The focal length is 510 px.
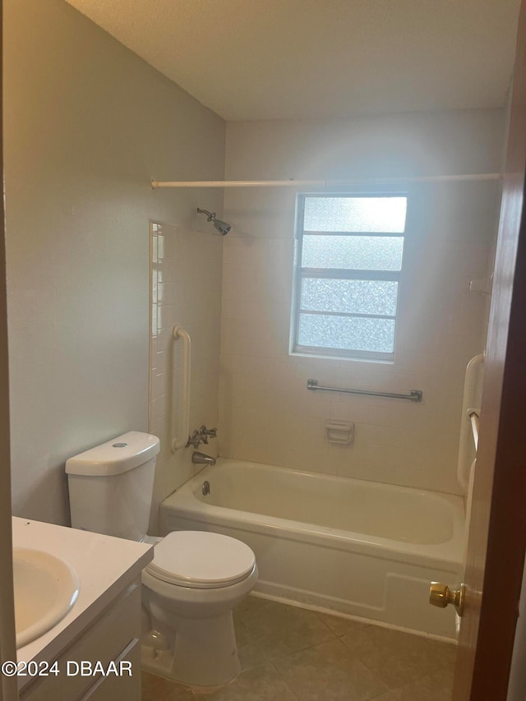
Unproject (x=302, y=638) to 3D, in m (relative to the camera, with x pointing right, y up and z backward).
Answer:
(0.17, -1.28, -2.28)

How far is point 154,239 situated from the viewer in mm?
2377

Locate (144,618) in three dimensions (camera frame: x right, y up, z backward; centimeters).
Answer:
(-49, -110, -211)

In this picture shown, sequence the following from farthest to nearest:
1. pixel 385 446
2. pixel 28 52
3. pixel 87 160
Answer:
pixel 385 446, pixel 87 160, pixel 28 52

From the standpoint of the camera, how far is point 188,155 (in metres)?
2.64

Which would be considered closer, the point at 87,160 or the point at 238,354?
the point at 87,160

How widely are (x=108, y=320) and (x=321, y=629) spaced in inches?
66.2

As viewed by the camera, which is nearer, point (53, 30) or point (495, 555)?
point (495, 555)

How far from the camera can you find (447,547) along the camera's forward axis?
2.35 m

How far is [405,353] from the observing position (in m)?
2.89

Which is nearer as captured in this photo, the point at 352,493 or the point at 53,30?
the point at 53,30

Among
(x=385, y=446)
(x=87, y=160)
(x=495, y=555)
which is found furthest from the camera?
(x=385, y=446)

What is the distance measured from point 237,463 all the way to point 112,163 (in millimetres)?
1949

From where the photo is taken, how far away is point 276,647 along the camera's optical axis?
2.22 metres

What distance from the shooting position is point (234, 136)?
3.04 meters

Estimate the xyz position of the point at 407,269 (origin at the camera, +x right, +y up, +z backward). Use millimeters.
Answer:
(802, 453, -2848)

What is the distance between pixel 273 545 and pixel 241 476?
28.5 inches

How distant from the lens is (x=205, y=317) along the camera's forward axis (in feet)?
9.86

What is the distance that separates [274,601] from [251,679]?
0.51m

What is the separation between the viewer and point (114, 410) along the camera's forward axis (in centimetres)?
219

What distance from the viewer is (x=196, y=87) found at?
251 centimetres

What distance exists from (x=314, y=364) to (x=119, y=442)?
1357mm

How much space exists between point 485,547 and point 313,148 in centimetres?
269
